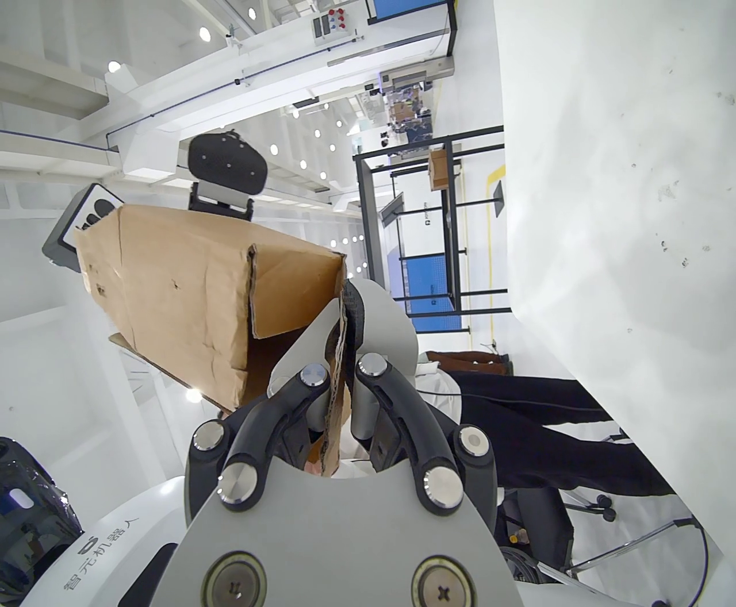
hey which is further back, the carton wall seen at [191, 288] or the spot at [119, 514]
The spot at [119, 514].
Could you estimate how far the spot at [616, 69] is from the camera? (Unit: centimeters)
18.6 cm.
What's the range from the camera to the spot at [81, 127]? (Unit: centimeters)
270.4 cm.
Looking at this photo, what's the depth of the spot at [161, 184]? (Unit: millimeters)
3211 mm.
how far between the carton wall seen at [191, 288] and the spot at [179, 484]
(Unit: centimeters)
33.7 cm.
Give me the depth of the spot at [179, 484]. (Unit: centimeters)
31.8 cm.
